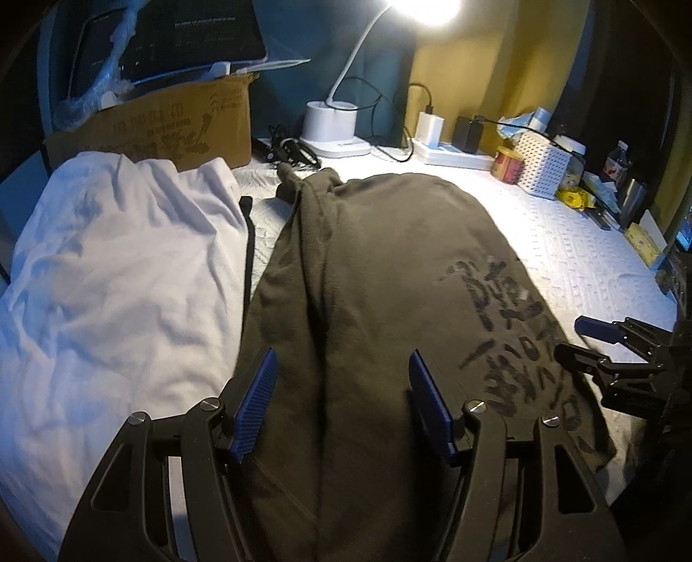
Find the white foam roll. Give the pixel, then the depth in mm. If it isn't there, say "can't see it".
can't see it
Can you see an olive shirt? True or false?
true
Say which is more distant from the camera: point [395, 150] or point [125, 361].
point [395, 150]
